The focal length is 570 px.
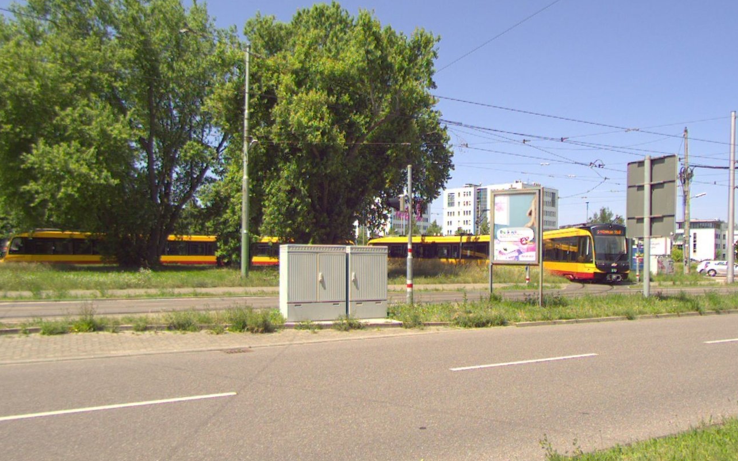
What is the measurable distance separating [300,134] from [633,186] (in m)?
14.6

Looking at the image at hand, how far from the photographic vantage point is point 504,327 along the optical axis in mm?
11753

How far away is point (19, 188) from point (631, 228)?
1351 inches

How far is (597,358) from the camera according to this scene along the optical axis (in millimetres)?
8196

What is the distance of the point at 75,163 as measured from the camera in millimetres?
29516

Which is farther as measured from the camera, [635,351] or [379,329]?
[379,329]

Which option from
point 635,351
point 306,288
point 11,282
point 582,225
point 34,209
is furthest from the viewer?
point 34,209

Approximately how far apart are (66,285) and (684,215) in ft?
136

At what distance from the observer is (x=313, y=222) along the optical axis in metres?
30.4

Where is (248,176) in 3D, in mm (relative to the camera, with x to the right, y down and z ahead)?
(-6114, -2638, 29090)

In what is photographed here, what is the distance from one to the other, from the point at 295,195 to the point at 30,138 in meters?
17.6

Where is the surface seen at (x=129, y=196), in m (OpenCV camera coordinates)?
(-16.51, -2.20, 39.39)

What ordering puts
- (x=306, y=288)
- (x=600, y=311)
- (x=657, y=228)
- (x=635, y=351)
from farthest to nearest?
(x=657, y=228) > (x=600, y=311) > (x=306, y=288) > (x=635, y=351)

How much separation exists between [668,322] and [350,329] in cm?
747

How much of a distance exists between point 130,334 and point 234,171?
19.7 m

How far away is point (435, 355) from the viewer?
857cm

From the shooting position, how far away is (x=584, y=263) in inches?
1274

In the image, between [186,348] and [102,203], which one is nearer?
[186,348]

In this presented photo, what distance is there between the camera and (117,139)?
3388 cm

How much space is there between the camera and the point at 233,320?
451 inches

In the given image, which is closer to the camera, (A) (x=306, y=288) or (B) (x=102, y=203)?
(A) (x=306, y=288)

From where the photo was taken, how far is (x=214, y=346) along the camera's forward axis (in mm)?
9581

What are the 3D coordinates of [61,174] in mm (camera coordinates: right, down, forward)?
(-16071, -2792, 30094)
